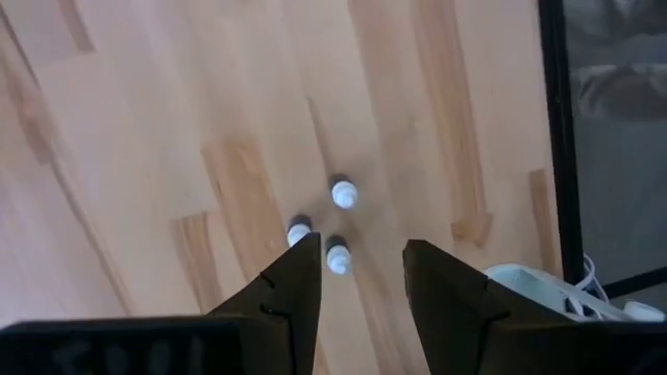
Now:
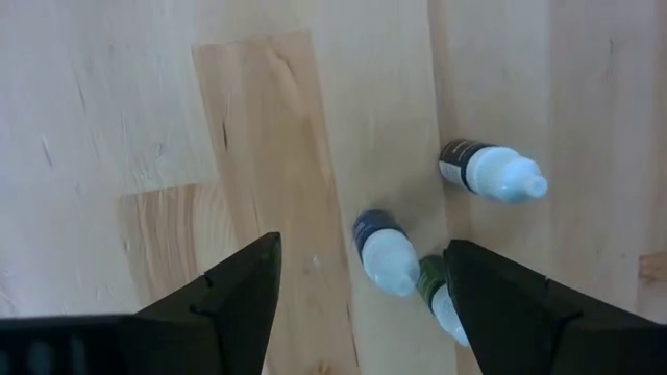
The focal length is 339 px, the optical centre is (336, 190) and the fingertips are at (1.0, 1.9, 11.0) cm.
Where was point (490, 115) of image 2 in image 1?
[351, 159]
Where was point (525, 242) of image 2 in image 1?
[382, 222]
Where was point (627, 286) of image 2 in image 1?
[448, 242]
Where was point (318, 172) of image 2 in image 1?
[267, 199]
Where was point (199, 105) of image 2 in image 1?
[205, 174]
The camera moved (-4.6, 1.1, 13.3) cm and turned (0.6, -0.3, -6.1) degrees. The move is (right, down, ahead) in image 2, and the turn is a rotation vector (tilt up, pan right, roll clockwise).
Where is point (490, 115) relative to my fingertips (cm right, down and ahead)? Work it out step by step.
Match in image 1: (351, 159)
Lens distortion: small
Corrected for the turn = (351, 159) rotated by (-0.6, 0.3, 6.1) degrees = (356, 164)
Parallax in x = 356 − 490 = -134 px
Pixels from centre = 356 − 336 = 20 px
Depth = (focal length × move right − pixels from centre × move ahead) ÷ parallax = (339 × (-4.6) − 20 × 13.3) ÷ (-134) = (-1559.4 − 266) ÷ (-134) = -1825.4 ÷ (-134) = 13.6 cm
Right of the camera = (x − centre x) × depth ÷ focal length = (490 − 336) × 13.6 ÷ 339 = 6.2 cm
Down from the camera = (y − centre y) × depth ÷ focal length = (115 − 190) × 13.6 ÷ 339 = -3.0 cm
Offset = (right, down, depth) − fingertips = (6.2, -3.0, 13.6) − (1.0, 1.9, 11.0) = (5.2, -4.9, 2.6) cm
If I closed now, would that point be between the fingertips? no
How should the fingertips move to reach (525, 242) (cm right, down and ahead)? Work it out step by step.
Match in image 1: (382, 222)
Lens distortion: small
Corrected for the turn = (382, 222) rotated by (-0.6, 0.3, 6.1) degrees = (380, 230)
Parallax in x = 380 − 525 = -145 px
Pixels from centre = 380 − 336 = 44 px
Depth = (focal length × move right − pixels from centre × move ahead) ÷ parallax = (339 × (-4.6) − 44 × 13.3) ÷ (-145) = (-1559.4 − 585.2) ÷ (-145) = -2144.6 ÷ (-145) = 14.8 cm
Right of the camera ≈ 8.4 cm
Down from the camera ≈ 2.3 cm
Offset = (right, down, depth) − fingertips = (8.4, 2.3, 14.8) − (1.0, 1.9, 11.0) = (7.4, 0.4, 3.8) cm
If I closed now, would that point be between the fingertips? no
